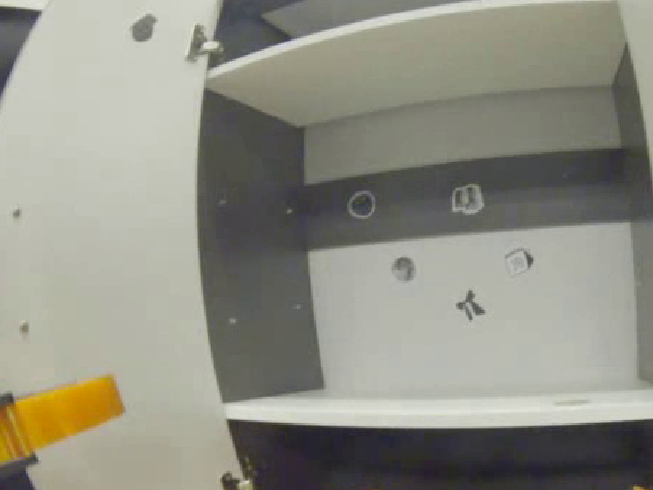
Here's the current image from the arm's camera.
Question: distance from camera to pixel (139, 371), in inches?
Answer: 15.6 inches

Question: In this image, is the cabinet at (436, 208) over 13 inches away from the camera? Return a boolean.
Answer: true

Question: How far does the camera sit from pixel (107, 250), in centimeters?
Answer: 39.1 centimeters

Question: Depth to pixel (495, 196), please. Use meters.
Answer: 0.555 meters

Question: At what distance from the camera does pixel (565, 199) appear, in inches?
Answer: 20.2 inches

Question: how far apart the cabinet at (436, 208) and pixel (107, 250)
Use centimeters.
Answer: 40.1 centimeters

